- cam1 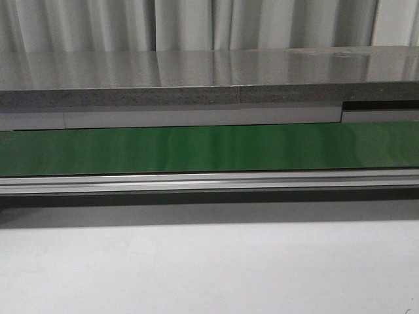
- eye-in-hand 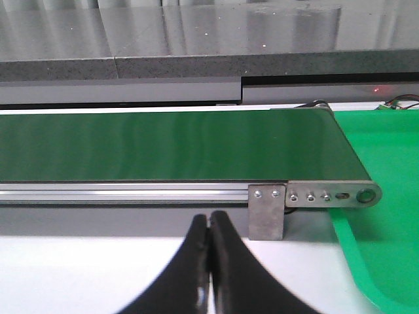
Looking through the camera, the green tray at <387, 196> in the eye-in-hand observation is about 0.36 m away.
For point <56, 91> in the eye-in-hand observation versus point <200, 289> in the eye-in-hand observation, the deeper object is point <56, 91> in the eye-in-hand observation.
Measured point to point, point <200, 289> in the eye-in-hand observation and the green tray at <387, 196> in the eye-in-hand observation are 0.36 m apart.
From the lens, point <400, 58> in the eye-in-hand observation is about 0.52 m away.
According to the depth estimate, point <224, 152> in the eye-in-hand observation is 0.33 m from the camera.
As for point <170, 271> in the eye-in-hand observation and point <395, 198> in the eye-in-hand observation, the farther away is point <395, 198> in the eye-in-hand observation.
